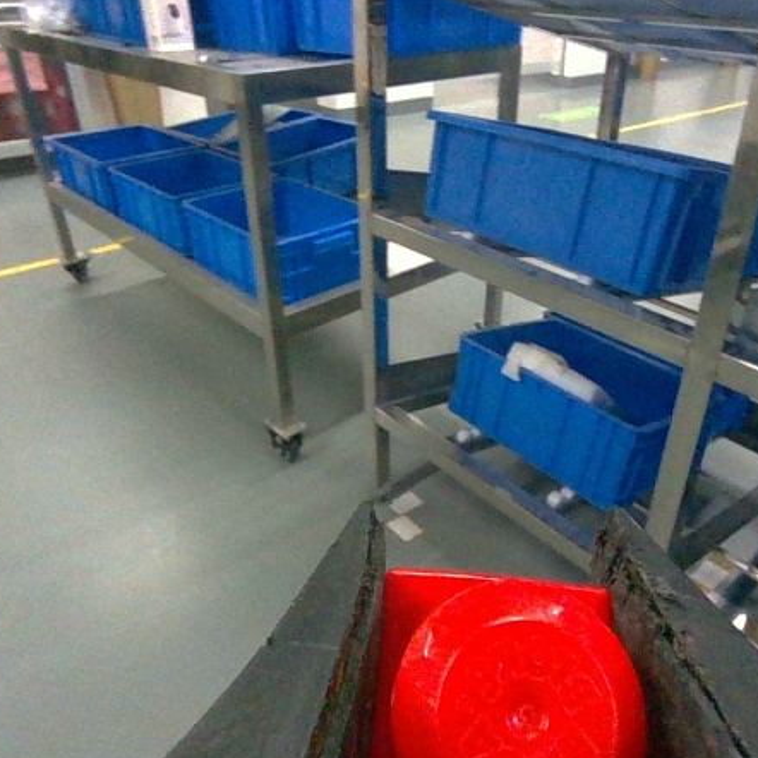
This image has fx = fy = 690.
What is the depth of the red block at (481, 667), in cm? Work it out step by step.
Real span ≈ 2.6 cm
Endpoints: (395, 667), (633, 667)
Span in pixels = 633 - 395 = 238 px
Depth = focal length * real span / span in pixels = 690 * 2.6 / 238 = 7.5 cm
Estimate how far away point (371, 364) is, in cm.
137.5
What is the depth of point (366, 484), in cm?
161.0
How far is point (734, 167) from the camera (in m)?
0.717
